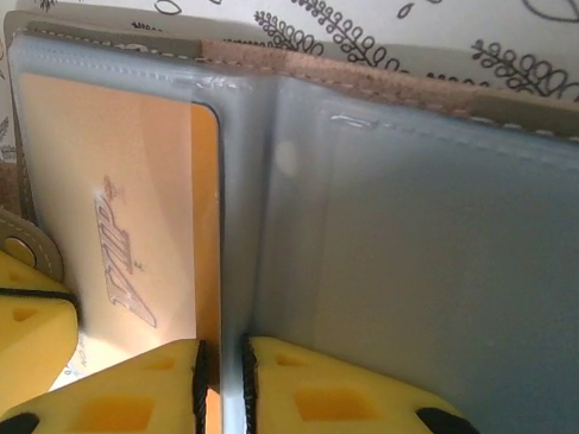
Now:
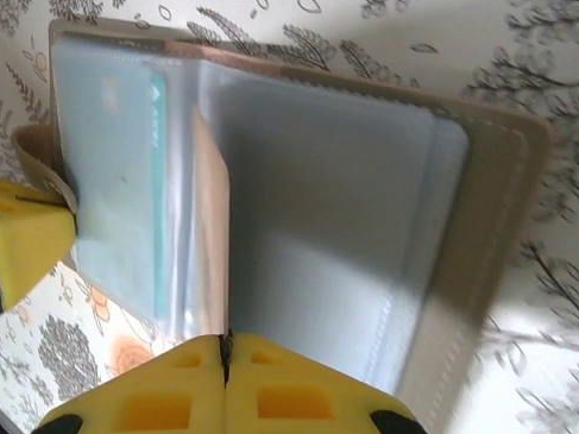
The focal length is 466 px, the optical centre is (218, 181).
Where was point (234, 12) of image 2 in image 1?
[361, 2]
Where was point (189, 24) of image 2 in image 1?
[259, 15]
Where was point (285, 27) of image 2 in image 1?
[481, 47]
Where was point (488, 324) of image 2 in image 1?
out of view
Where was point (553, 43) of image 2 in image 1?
out of view
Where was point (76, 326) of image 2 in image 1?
hidden
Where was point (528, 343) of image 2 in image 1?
out of view
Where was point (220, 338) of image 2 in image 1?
on the gripper
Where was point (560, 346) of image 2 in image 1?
out of view
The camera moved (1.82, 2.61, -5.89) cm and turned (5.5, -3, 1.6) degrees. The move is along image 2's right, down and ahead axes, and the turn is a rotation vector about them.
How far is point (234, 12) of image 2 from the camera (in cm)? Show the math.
Same point in image 1: (361, 2)
Lens distortion: small
Without the rotation = (361, 2) rotated by (-5.5, 3, -1.6) degrees = (379, 45)
Parallax in x = 379 - 234 = 145 px
Pixels from centre = 379 - 218 = 161 px
Depth = (focal length * move right - pixels from centre * move ahead) / parallax = (466 * 1.82 - 161 * (-5.89)) / 145 = (848.12 - (-948.29)) / 145 = 1796.41 / 145 = 12.4 cm
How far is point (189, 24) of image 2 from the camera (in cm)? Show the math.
Same point in image 1: (259, 15)
Lens distortion: small
Without the rotation = (259, 15) rotated by (-5.5, 3, -1.6) degrees = (278, 62)
Parallax in x = 278 - 189 = 89 px
Pixels from centre = 278 - 218 = 60 px
Depth = (focal length * move right - pixels from centre * move ahead) / parallax = (466 * 1.82 - 60 * (-5.89)) / 89 = (848.12 - (-353.4)) / 89 = 1201.52 / 89 = 13.5 cm
